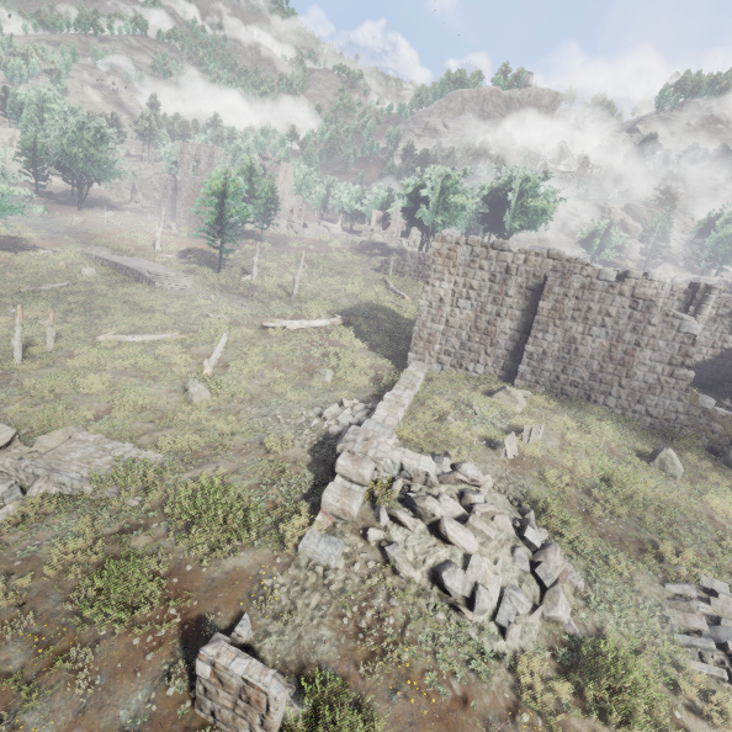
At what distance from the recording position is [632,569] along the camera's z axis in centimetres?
1013

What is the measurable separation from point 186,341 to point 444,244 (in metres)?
13.0

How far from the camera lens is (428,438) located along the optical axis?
1280 centimetres

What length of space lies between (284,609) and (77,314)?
23231 mm

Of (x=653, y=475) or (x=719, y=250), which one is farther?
(x=719, y=250)

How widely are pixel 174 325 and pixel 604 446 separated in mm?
21406

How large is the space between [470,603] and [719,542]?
899 centimetres

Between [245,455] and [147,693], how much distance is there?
588 cm

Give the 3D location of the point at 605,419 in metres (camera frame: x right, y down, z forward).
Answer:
(9.27, 2.05, 15.53)

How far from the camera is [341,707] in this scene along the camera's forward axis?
5.91 meters

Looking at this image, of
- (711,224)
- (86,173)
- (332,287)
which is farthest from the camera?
(711,224)

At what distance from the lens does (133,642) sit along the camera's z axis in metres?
6.42

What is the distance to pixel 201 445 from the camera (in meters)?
11.9

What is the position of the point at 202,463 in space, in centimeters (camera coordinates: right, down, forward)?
(-452, 269, 1089)

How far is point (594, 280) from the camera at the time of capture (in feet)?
54.4

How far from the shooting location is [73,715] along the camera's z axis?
559 centimetres

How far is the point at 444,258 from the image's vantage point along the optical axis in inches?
697

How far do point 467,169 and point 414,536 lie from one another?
4314cm

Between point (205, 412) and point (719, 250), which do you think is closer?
point (205, 412)

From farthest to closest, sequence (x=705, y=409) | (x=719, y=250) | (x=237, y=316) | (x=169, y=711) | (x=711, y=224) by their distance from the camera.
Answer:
(x=711, y=224), (x=719, y=250), (x=237, y=316), (x=705, y=409), (x=169, y=711)

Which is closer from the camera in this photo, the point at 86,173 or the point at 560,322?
the point at 560,322

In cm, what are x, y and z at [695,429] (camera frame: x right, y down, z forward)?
(1388, 264, 1699)

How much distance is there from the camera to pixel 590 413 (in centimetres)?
1691
